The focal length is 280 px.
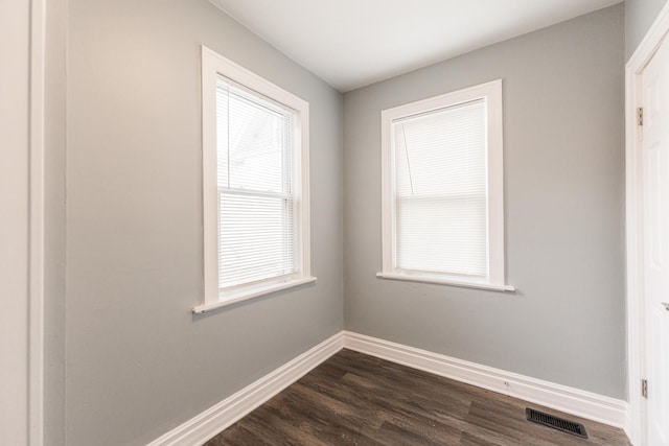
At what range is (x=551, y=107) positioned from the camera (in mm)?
1965

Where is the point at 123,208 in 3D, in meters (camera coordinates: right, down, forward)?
(-1.04, -0.07, 1.39)

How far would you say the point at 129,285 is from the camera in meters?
1.41

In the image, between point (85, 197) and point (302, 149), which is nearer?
point (85, 197)

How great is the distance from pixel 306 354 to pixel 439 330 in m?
1.16

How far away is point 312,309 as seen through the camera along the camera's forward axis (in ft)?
8.36

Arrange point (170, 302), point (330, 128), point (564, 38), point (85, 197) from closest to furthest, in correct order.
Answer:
point (85, 197) < point (170, 302) < point (564, 38) < point (330, 128)

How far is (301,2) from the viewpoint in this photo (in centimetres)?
177

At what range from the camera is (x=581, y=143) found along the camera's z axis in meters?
1.88

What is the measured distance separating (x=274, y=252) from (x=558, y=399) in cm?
227

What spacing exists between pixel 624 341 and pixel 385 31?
8.52ft

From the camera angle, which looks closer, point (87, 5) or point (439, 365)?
point (87, 5)

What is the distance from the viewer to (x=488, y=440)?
5.46 ft

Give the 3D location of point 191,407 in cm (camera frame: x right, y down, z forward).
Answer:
(-84, 108, 165)

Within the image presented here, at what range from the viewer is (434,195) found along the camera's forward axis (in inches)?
98.1

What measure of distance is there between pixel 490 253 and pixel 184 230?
2.16m

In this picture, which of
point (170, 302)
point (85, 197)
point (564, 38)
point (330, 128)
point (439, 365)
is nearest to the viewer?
point (85, 197)

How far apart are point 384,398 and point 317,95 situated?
260 centimetres

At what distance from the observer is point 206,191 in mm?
1719

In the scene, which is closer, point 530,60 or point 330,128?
point 530,60

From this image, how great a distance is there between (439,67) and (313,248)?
1.91 m

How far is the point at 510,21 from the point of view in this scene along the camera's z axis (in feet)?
6.33

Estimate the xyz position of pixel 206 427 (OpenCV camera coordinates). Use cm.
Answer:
(-77, 123, 169)
